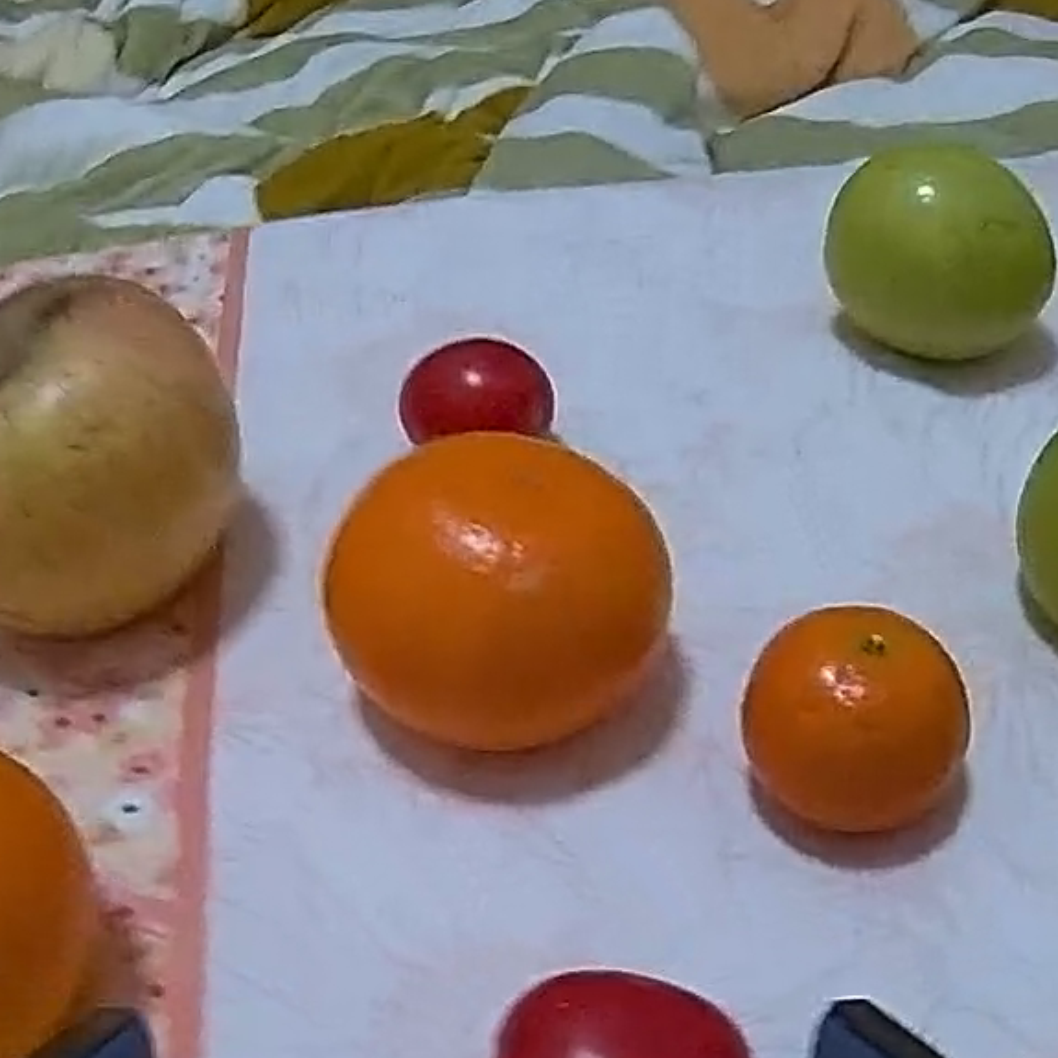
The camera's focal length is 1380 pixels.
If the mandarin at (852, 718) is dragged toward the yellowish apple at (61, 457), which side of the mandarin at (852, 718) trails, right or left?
right

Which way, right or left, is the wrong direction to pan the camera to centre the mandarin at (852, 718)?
left

